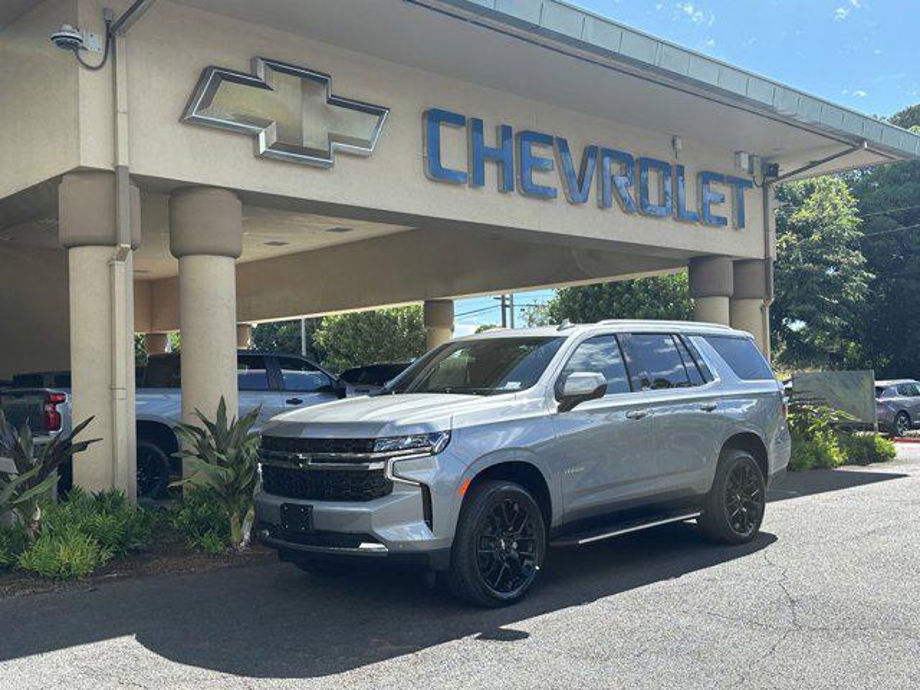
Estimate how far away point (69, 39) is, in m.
7.94
